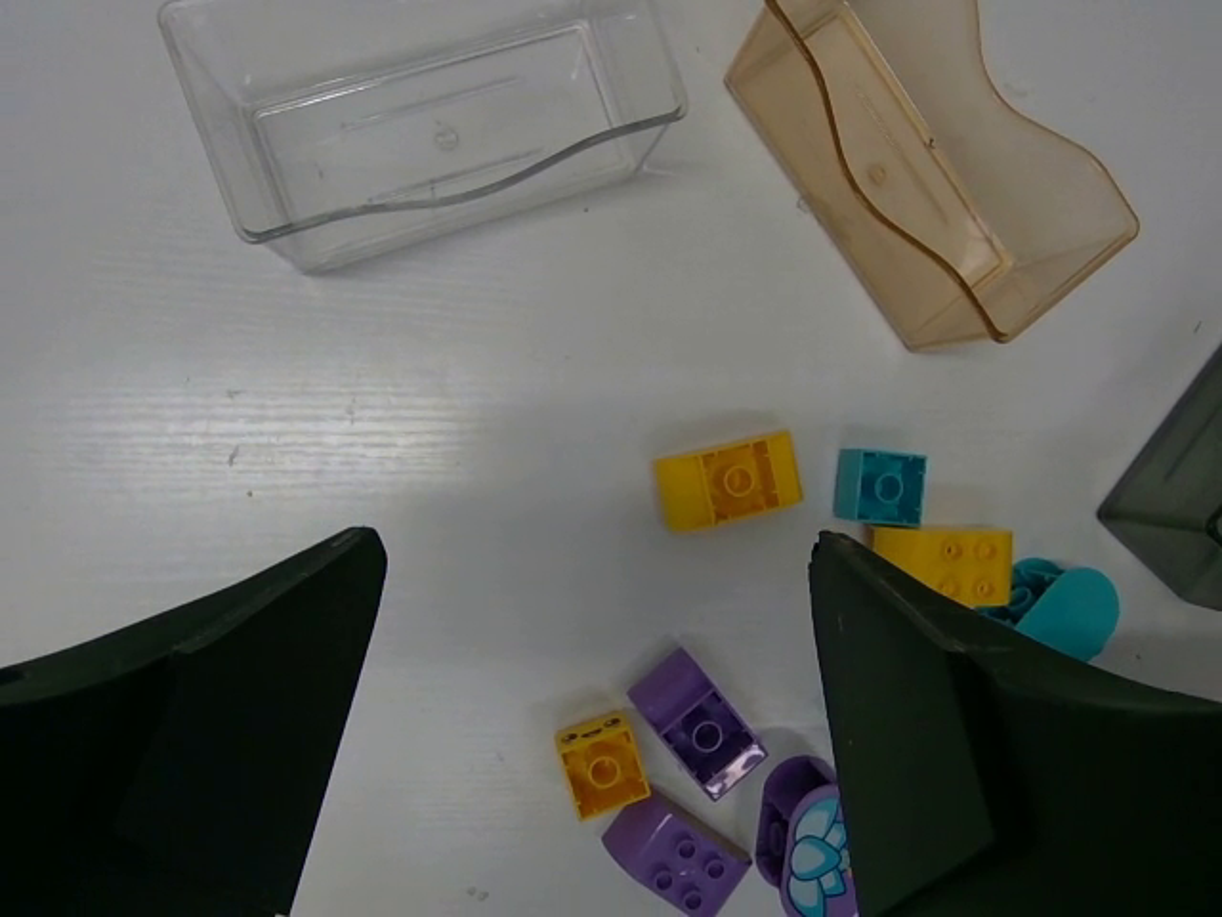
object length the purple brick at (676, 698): 2.3 inches.
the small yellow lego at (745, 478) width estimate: 1.2 inches.
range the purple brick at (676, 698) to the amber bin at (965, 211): 10.3 inches.
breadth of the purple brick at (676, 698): 1.2 inches.
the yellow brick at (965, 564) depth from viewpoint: 12.3 inches.
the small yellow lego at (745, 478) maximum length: 2.3 inches.
